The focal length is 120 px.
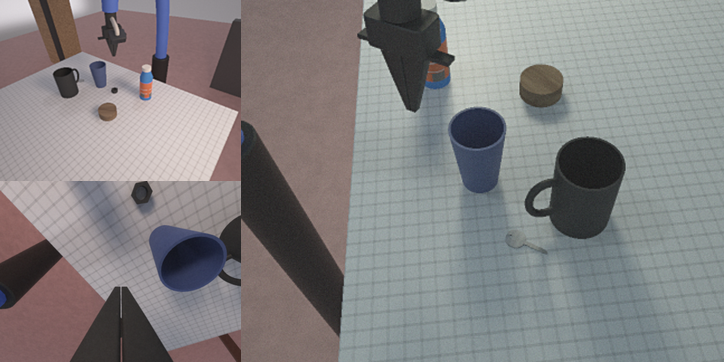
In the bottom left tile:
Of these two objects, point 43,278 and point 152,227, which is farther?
point 43,278

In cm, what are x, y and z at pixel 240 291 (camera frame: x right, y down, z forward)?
(27.2, 4.5, 27.6)

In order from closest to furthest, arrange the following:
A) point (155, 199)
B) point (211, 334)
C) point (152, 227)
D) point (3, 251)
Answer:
point (155, 199) < point (152, 227) < point (211, 334) < point (3, 251)

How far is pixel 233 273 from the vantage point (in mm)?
253

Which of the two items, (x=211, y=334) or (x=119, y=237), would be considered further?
(x=211, y=334)

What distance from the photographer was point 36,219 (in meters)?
0.200

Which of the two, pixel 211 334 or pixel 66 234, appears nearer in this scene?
pixel 66 234

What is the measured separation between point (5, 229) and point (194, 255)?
4.892 ft

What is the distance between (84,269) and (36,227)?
0.106m

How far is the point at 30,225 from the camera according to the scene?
1.067 metres

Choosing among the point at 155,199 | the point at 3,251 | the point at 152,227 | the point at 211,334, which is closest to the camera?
the point at 155,199

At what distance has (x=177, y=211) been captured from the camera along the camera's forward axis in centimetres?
19.4

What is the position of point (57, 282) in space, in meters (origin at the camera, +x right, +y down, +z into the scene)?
(-0.714, 0.121, 1.372)

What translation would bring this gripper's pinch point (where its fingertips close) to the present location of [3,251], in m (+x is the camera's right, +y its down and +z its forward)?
(-1.141, -0.215, 1.060)

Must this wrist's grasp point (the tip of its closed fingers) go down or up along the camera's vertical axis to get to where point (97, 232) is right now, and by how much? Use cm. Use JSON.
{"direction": "up", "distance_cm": 8.6}

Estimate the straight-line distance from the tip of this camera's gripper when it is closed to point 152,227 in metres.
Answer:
0.135

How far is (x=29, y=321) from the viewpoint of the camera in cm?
171.1

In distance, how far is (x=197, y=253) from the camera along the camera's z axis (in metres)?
0.162

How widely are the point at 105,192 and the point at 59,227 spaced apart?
0.309 feet

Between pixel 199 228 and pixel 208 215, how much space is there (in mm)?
22

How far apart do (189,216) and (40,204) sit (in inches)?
9.32

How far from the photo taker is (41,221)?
20.1cm

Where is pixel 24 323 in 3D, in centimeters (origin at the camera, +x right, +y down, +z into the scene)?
(-136.5, 73.7, 173.6)

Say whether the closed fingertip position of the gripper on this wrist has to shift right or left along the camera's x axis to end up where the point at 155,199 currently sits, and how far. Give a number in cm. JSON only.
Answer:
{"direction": "right", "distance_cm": 5.3}

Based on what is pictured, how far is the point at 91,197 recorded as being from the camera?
0.605 feet

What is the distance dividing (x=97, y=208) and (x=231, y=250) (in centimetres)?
22.3

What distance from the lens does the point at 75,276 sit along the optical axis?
133.3cm
